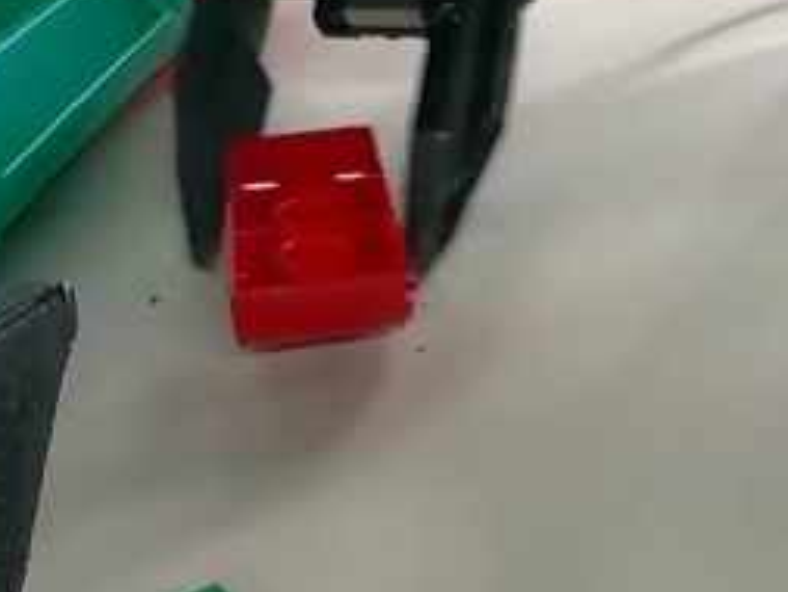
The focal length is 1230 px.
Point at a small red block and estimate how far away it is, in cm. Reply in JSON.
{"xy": [319, 266], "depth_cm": 22.2}
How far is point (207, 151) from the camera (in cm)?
25.5
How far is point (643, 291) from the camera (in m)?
0.238
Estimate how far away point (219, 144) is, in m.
0.255
